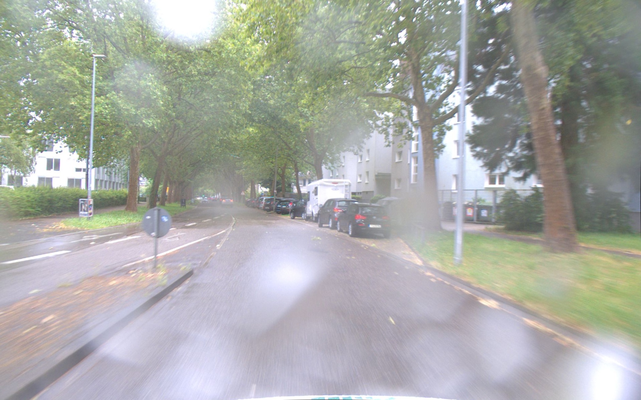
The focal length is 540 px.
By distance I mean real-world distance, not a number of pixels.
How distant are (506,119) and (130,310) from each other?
89.6ft

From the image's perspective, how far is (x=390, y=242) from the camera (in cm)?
1919

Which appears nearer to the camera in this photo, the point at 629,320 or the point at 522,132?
the point at 629,320

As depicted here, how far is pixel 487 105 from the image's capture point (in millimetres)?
25418

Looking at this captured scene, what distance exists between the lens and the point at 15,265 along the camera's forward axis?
11.4 meters

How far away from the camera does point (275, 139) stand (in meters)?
61.4

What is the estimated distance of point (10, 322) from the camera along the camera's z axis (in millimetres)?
5757

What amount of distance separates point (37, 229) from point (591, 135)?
24.0 meters

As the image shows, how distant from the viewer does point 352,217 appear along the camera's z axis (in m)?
22.9

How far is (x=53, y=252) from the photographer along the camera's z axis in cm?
1319

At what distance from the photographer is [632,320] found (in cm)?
582

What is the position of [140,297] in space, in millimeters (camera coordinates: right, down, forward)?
(-2560, 1324, 7444)

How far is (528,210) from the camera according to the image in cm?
2414

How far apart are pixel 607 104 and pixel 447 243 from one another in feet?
33.9

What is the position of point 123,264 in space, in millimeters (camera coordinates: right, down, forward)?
(-4396, 1401, 11726)

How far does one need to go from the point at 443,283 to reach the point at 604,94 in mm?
14853

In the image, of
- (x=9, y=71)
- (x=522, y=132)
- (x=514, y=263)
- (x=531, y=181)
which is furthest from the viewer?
(x=531, y=181)

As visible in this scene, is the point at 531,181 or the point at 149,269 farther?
the point at 531,181

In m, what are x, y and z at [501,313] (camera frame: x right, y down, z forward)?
(2.38, 1.51, 7.30)

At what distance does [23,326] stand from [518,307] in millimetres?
6211

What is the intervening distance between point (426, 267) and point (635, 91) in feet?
55.5

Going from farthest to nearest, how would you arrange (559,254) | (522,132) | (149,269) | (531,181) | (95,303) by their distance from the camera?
(531,181) > (522,132) > (559,254) > (149,269) > (95,303)
